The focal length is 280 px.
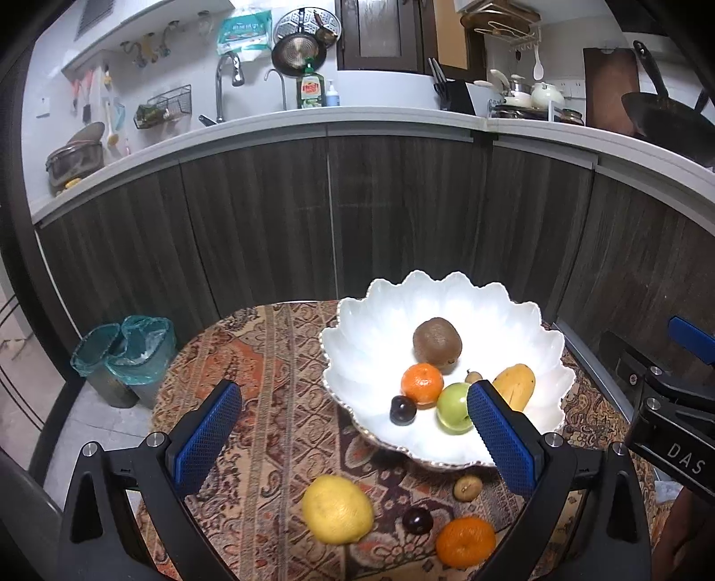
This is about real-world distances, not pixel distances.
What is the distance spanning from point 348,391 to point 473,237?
70.1cm

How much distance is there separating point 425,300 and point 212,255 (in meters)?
0.626

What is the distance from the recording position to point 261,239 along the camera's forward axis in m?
0.711

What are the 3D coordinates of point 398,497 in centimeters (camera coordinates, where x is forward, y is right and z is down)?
(20.0, 4.0, 17.5)

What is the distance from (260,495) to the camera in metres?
0.197

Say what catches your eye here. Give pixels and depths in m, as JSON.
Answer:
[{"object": "green apple", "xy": [454, 407], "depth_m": 0.234}, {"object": "kiwi", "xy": [437, 343], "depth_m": 0.297}, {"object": "small brown fruit", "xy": [468, 488], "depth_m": 0.183}, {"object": "lemon", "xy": [337, 509], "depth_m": 0.155}, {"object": "mango", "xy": [516, 384], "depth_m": 0.244}, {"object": "dark plum", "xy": [402, 409], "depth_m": 0.252}]

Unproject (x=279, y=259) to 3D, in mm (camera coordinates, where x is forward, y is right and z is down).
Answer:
(752, -211, -123)

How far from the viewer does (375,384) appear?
30.2 centimetres

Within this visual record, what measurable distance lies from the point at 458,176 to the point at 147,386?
1.136m

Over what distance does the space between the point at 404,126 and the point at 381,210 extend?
23.9cm

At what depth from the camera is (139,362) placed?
2.091ft

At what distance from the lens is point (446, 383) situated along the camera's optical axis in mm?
298

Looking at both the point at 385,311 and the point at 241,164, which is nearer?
the point at 385,311

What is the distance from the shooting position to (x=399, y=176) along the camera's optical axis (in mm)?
657

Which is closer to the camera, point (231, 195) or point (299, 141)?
point (299, 141)

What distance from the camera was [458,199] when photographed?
2.312 feet

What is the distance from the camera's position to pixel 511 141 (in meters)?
0.509

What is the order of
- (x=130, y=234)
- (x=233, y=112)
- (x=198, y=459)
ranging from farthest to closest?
(x=233, y=112) → (x=130, y=234) → (x=198, y=459)
